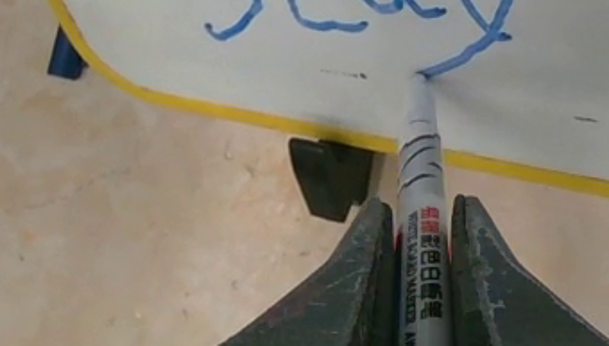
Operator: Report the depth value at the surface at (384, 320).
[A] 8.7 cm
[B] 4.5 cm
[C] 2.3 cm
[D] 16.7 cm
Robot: [A]
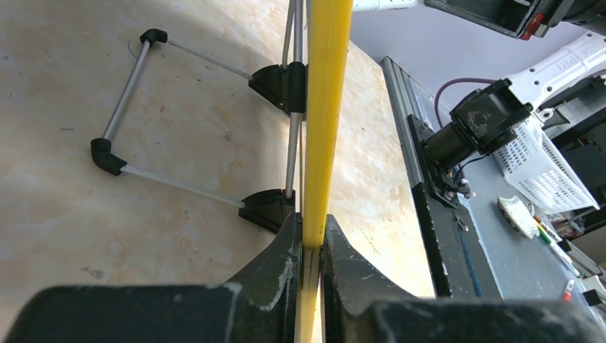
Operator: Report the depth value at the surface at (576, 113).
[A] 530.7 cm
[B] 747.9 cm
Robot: [A]
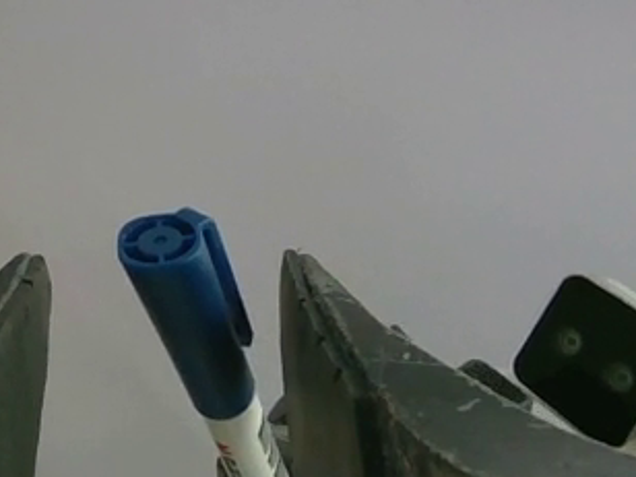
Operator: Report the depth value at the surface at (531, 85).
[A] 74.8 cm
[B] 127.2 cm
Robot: [A]
